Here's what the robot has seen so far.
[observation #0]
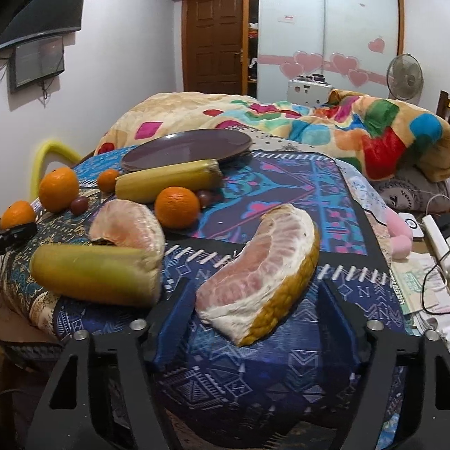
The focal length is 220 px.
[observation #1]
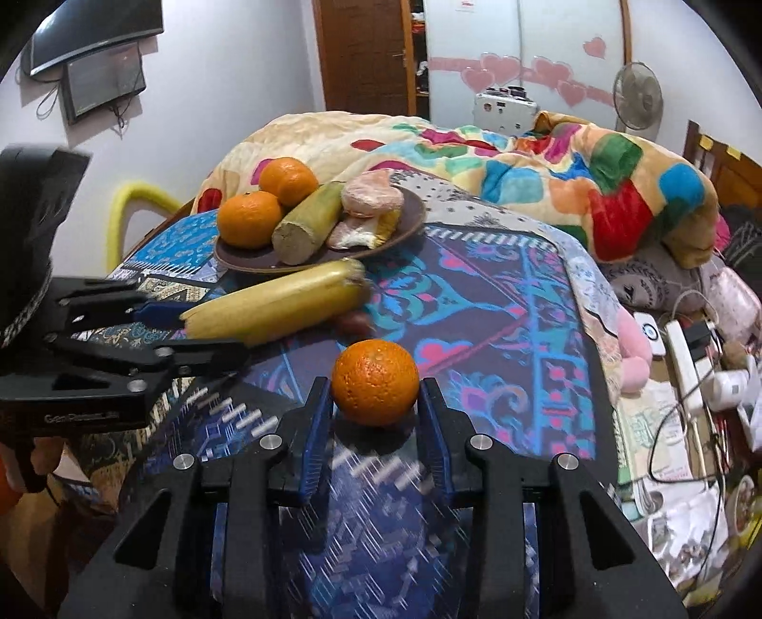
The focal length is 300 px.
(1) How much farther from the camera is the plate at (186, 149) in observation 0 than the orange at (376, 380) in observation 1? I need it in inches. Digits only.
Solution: 7.9
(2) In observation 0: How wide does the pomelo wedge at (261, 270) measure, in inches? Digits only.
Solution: 1.7
